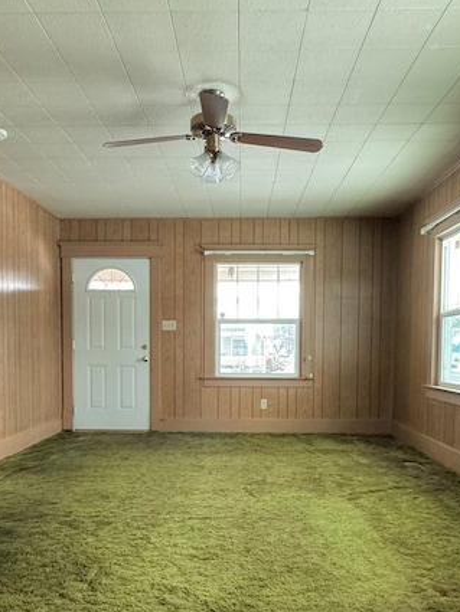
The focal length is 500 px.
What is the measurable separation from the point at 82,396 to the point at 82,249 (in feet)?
5.75

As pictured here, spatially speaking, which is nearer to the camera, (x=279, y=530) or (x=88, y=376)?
(x=279, y=530)

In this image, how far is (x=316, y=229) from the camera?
6157 mm

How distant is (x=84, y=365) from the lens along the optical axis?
235 inches

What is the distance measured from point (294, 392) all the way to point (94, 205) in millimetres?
3116

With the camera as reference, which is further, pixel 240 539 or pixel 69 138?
pixel 69 138

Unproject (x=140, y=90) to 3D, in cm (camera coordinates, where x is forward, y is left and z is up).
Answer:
(319, 54, 125)

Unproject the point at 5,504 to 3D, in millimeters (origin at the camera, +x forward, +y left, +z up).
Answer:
(3069, 1457, -1297)

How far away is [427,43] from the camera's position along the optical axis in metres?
2.73

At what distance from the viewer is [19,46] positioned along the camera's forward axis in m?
2.76

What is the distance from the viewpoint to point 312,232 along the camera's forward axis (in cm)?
615

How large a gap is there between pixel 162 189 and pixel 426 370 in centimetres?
313

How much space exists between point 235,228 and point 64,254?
6.75 feet

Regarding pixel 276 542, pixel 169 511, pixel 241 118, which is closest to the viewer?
pixel 276 542

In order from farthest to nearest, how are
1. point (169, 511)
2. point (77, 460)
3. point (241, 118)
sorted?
point (77, 460), point (241, 118), point (169, 511)

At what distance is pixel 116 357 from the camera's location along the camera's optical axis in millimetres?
5981

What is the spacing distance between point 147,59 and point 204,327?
353 cm

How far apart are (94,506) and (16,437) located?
2.09 metres

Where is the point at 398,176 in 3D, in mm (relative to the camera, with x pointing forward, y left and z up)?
(4732, -1512, 1118)

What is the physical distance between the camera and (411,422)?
5219mm

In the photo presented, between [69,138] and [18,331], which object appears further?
[18,331]

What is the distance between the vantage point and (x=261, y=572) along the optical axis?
2.08m

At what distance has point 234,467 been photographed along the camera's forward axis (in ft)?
13.5
